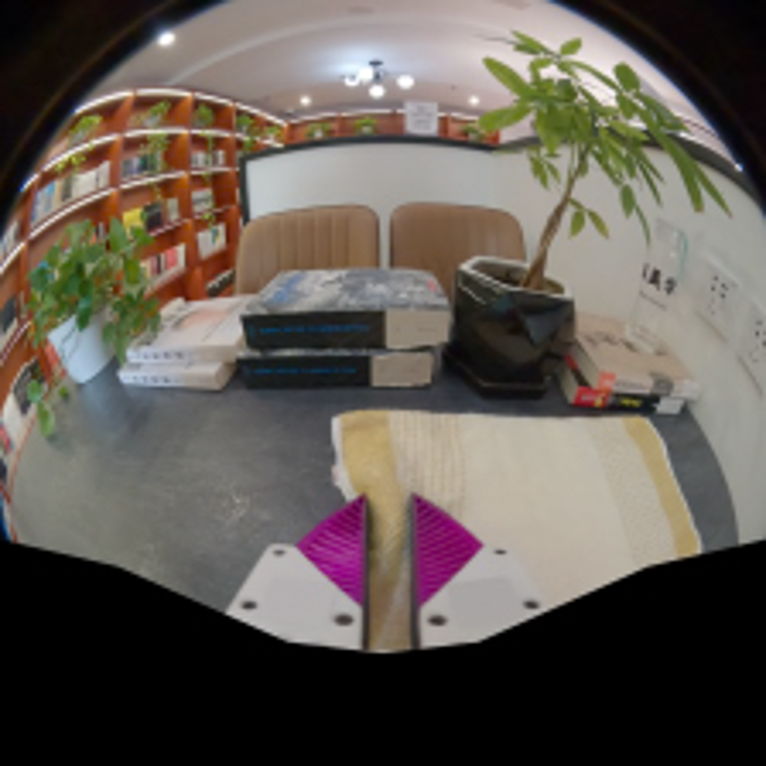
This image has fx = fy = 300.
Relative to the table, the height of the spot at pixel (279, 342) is 54 mm.
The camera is 198 mm above the table.
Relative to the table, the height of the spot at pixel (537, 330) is 81 mm.
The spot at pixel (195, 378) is 16 mm above the table.
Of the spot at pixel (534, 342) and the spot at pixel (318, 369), the spot at pixel (318, 369) is lower.
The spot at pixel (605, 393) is 24 mm above the table.
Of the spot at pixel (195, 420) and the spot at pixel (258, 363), the spot at pixel (195, 420) is lower.
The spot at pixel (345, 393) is 0 mm above the table.
